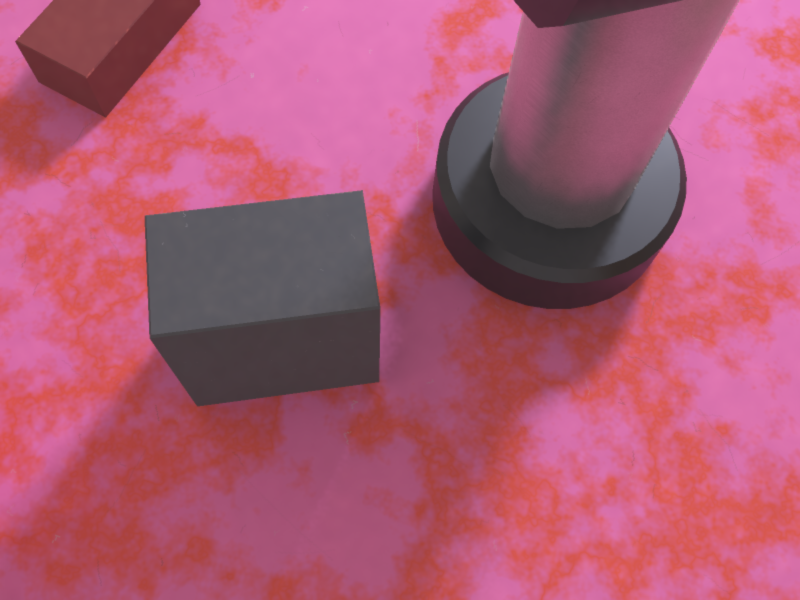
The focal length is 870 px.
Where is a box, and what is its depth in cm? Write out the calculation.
Location: (264, 297)
Endpoints: (148, 313), (376, 286)
Size in the image = √((376 - 148)² + (313 - 286)²) = 230 px
Real size ≈ 7.1 cm
Distance from the camera = focal length × real size / size in the image = 870 × 7.1 / 230 = 26.9 cm
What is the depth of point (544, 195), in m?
0.318
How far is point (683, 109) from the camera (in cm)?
40.0
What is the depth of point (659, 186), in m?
0.344
